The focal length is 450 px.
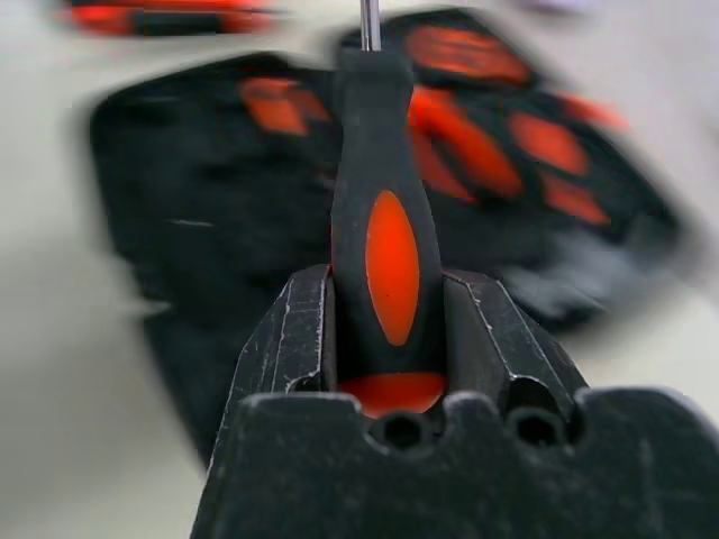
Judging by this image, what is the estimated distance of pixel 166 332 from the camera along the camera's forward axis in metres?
0.189

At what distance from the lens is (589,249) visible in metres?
0.234

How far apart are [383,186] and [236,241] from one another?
140 mm

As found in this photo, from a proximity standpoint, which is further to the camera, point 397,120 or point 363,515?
point 397,120

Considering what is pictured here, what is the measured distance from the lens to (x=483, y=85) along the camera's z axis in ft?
0.951

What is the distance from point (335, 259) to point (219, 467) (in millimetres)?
48

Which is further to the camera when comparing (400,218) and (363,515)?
(400,218)

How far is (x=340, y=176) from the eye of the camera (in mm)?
103

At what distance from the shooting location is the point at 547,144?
0.878ft

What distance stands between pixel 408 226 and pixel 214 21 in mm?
303

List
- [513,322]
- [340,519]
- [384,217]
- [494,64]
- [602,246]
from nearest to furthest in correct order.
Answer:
[340,519] < [513,322] < [384,217] < [602,246] < [494,64]

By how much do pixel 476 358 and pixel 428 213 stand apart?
0.128 feet

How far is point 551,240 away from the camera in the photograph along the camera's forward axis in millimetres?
236

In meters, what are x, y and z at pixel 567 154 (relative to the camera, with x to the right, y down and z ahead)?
(0.129, -0.067, 0.265)

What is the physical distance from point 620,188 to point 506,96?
0.300ft

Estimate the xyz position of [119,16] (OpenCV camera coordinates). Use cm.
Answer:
(-16.3, -17.4, 30.7)

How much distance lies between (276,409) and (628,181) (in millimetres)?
269

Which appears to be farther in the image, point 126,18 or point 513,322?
point 126,18

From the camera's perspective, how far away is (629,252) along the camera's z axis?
0.763ft

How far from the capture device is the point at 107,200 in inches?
8.59

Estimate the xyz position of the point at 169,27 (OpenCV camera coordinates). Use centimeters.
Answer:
(-13.2, -17.0, 31.5)

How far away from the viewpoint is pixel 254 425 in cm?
6.1

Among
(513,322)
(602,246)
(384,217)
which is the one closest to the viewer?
(513,322)
